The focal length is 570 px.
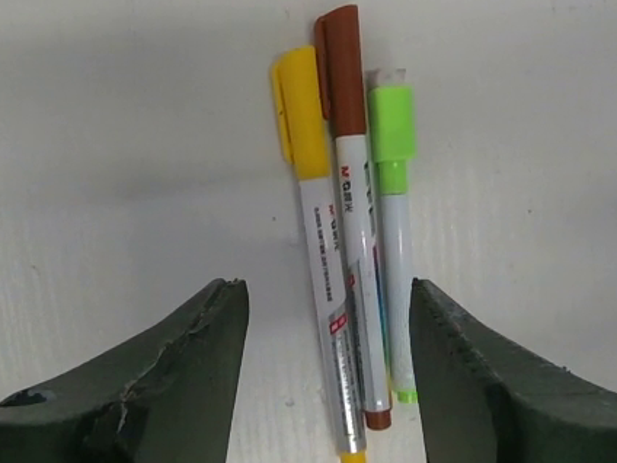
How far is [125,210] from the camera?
18.3cm

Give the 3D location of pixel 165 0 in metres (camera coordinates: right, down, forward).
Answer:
(-0.045, -0.073, 0.180)

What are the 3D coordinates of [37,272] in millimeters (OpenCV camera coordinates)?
(-85, 13, 180)

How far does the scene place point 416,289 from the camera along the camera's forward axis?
0.137 metres

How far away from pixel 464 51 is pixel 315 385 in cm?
12.6

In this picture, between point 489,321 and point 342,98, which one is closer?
point 342,98

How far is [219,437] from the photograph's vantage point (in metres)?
0.119

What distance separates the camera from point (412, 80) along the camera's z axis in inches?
7.60

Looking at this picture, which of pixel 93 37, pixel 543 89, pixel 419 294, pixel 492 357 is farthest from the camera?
pixel 543 89

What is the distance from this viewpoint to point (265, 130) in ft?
0.614

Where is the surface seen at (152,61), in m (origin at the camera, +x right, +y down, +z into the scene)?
(-0.049, -0.054, 0.181)

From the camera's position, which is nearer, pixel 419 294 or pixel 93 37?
pixel 419 294

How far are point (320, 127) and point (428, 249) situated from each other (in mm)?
57

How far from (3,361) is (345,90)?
13.7 cm

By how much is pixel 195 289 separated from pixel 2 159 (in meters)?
0.071

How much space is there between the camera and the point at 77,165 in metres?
0.180

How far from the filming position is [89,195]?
7.12 inches

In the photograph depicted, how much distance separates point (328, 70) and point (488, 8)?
0.209ft

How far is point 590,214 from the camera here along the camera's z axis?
206 millimetres

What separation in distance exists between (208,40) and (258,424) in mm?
128

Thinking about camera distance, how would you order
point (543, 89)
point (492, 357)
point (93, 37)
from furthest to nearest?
point (543, 89) → point (93, 37) → point (492, 357)

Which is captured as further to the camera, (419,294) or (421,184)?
(421,184)

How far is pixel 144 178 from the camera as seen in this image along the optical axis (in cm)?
18.3
